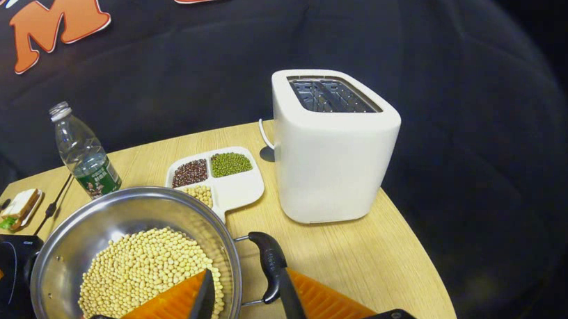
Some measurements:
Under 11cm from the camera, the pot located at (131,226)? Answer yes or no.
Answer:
no
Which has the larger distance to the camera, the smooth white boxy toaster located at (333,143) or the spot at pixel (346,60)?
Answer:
spot at pixel (346,60)
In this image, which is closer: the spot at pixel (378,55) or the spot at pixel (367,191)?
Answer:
spot at pixel (367,191)
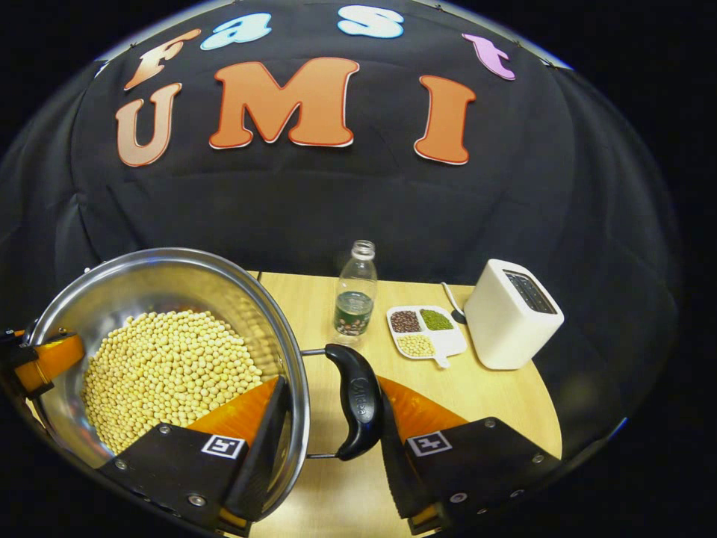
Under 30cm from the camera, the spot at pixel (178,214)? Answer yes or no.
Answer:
no
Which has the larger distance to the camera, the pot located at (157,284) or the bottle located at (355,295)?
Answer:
bottle
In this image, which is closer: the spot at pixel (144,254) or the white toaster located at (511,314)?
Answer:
spot at pixel (144,254)
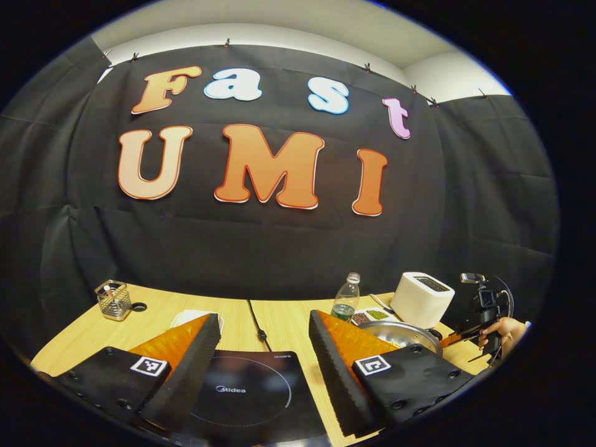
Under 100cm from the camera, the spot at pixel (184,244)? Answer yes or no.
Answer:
yes
